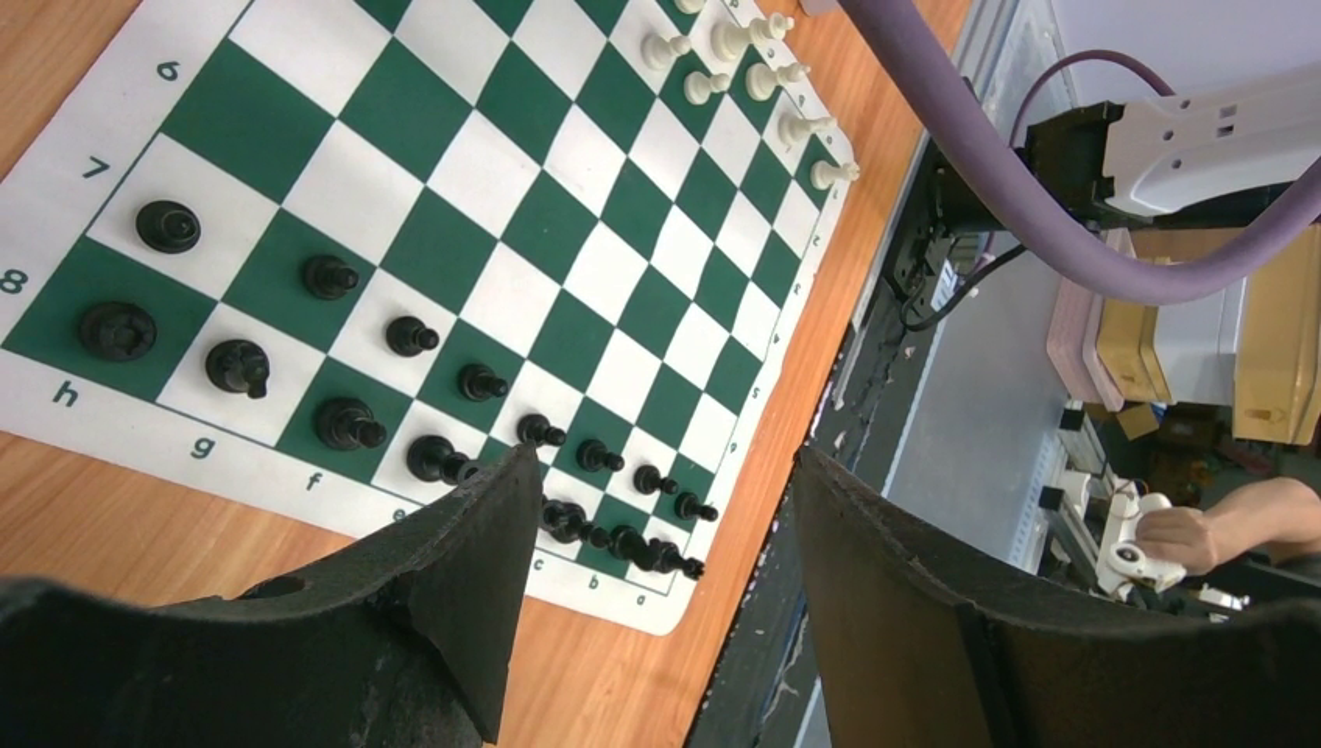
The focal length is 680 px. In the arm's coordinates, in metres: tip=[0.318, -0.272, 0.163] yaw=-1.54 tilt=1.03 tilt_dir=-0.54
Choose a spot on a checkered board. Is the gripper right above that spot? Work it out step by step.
Checkered board: at (452, 141)
Where the gripper would land: (404, 397)
Gap right in the picture ~ 0.019 m
Gap up in the picture ~ 0.100 m
Picture right, in the arm's axes = (cos(yaw), sin(yaw)) = (cos(-1.54), sin(-1.54)) = (0.031, -1.000)
Picture up, in the arm's axes = (-sin(yaw), cos(yaw)) = (1.000, 0.031)
Move = gap right * picture right + gap up * picture up = 0.019 * (0.031, -1.000) + 0.100 * (1.000, 0.031) = (0.101, -0.016) m
Target = tip + move = (0.318, -0.272) + (0.101, -0.016) = (0.419, -0.288) m
Distance to move = sqrt(0.101**2 + (-0.016)**2) = 0.102 m
Lined up (within 0.02 m)? 0.102 >= 0.02, so no
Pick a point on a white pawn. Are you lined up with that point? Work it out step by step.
White pawn: at (662, 50)
Where the gripper would land: (404, 397)
Gap right in the picture ~ 0.128 m
Gap up in the picture ~ 0.165 m
Picture right, in the arm's axes = (cos(yaw), sin(yaw)) = (cos(-1.54), sin(-1.54)) = (0.031, -1.000)
Picture up, in the arm's axes = (-sin(yaw), cos(yaw)) = (1.000, 0.031)
Move = gap right * picture right + gap up * picture up = 0.128 * (0.031, -1.000) + 0.165 * (1.000, 0.031) = (0.169, -0.123) m
Target = tip + move = (0.318, -0.272) + (0.169, -0.123) = (0.487, -0.395) m
Distance to move = sqrt(0.169**2 + (-0.123)**2) = 0.209 m
Lined up (within 0.02 m)? 0.209 >= 0.02, so no
